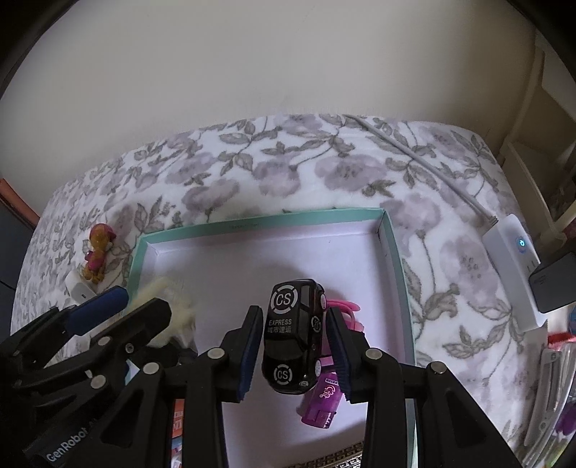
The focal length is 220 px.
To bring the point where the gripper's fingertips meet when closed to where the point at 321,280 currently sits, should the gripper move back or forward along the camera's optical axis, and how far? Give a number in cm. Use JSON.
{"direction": "forward", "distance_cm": 4.3}

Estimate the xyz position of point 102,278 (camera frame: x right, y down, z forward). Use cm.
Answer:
(-24.8, 3.2, 21.0)

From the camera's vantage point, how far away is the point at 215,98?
27.2cm

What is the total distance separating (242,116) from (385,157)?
22.7 centimetres

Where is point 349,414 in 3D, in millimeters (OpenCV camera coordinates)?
(41, 116, 125)

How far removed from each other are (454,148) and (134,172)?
1.670 feet

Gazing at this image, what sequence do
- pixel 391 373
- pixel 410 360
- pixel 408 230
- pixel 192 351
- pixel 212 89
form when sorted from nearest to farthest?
pixel 391 373
pixel 410 360
pixel 192 351
pixel 408 230
pixel 212 89

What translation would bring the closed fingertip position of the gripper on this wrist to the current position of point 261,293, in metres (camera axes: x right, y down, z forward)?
(-0.025, -0.005, 0.045)

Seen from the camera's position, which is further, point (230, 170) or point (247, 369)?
point (230, 170)

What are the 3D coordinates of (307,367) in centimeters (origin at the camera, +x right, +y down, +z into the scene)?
(0.8, 5.9, 10.4)

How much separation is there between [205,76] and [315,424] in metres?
0.432

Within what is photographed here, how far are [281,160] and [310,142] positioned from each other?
0.047m

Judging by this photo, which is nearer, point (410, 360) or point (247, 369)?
point (247, 369)

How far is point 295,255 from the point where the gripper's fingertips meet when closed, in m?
0.066

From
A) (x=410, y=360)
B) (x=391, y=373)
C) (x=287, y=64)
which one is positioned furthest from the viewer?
(x=287, y=64)

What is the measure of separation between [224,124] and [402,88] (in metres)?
0.285

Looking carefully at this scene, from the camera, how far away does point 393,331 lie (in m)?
0.144

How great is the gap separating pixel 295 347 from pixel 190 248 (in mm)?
150

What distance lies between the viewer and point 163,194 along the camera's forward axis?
250 mm

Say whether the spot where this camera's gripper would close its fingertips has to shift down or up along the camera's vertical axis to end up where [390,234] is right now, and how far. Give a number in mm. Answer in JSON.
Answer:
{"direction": "up", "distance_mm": 51}

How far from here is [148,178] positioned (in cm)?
27.6

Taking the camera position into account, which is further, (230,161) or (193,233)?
(230,161)

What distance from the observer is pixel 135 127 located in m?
0.306

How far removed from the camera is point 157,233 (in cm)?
18.3

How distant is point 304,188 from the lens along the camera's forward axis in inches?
8.55

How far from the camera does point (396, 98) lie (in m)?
0.245

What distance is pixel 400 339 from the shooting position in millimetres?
136
